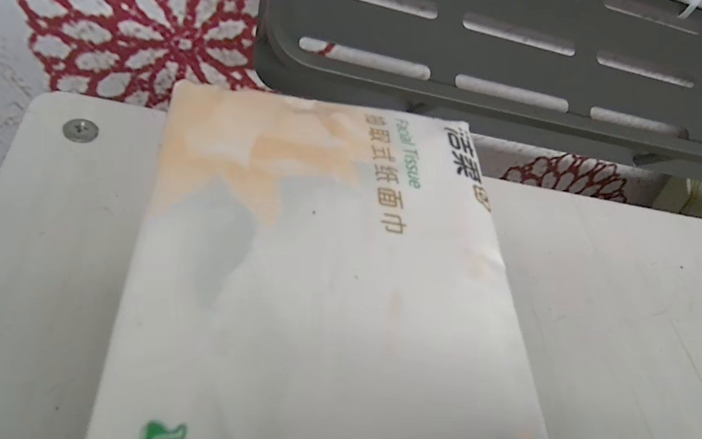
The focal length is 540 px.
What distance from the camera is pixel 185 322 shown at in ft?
0.312

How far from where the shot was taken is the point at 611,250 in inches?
9.40

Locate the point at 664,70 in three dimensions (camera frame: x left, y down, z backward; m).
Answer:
(-0.183, -0.081, -0.329)

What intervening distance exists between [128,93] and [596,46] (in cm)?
31.6

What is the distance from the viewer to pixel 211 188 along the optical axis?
0.120m

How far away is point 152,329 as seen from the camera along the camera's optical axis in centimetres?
9.3

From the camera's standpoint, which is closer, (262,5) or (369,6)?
(262,5)

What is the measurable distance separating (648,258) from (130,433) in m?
0.233

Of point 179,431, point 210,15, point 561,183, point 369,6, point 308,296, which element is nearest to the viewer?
point 179,431

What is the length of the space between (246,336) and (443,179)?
6.6 centimetres

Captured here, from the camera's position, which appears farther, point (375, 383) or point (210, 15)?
point (210, 15)

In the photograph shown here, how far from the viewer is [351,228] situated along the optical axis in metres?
0.119

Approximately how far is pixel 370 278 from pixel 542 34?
24.9 cm

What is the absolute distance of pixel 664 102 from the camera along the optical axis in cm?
32.6

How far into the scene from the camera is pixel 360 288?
0.108 m

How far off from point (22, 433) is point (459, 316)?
110 millimetres

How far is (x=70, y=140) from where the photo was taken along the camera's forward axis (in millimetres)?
194

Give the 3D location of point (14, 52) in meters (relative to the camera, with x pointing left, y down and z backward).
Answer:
(0.230, -0.105, -0.372)

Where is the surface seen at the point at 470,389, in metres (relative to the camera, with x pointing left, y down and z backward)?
(-0.022, 0.030, -0.097)

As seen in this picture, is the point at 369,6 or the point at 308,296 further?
the point at 369,6

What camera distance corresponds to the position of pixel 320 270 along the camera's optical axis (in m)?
0.109

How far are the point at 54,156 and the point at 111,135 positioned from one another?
0.071 feet

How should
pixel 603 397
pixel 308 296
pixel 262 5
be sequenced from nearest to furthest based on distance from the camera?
pixel 308 296 → pixel 603 397 → pixel 262 5
